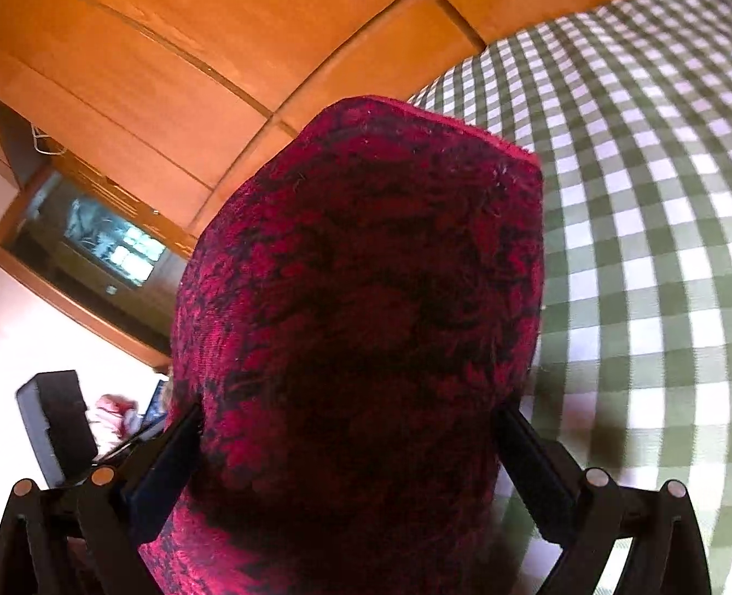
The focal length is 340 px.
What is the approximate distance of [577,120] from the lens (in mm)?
183

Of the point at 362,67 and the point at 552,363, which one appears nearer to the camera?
the point at 552,363

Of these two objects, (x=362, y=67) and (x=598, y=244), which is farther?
(x=362, y=67)

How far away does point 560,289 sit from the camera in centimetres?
14.6

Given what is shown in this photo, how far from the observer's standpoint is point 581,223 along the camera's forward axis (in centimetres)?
15.2

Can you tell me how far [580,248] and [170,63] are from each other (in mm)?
765

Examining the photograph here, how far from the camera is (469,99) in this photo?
307 millimetres

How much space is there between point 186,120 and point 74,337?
232.5cm

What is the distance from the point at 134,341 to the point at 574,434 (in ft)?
9.649

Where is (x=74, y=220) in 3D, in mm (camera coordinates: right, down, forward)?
(-2823, -801, 2295)

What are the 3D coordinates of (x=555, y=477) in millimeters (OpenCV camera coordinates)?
(49, 45, 67)

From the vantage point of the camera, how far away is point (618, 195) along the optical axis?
140 mm

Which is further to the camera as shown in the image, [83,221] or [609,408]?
[83,221]

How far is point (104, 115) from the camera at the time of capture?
640 millimetres

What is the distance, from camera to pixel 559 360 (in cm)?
12.9

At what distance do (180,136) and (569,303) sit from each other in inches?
34.51

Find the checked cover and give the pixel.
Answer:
(677,220)

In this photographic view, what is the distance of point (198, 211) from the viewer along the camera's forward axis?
37.59 inches

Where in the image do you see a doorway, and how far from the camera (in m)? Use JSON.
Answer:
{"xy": [97, 253], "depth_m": 2.498}

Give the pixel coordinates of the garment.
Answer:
(365, 340)
